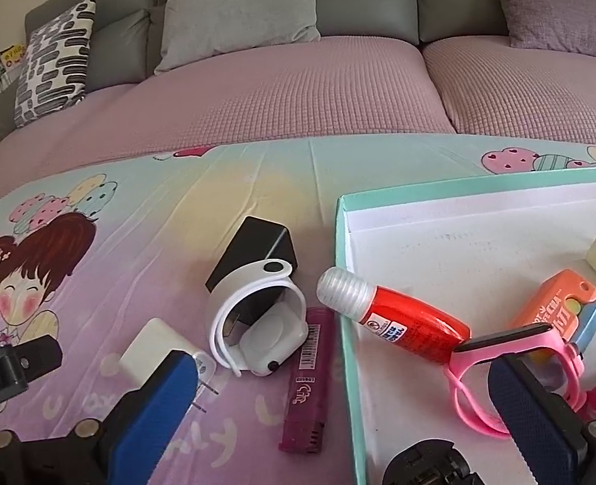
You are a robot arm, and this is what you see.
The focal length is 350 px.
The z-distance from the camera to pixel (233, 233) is 10 in.
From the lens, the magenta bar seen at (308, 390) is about 6 in away.
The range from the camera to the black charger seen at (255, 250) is 8 in.
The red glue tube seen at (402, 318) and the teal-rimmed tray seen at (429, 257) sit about 3 in from each other.
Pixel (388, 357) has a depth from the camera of 7 in.
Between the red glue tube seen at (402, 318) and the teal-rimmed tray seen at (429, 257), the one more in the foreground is the red glue tube.
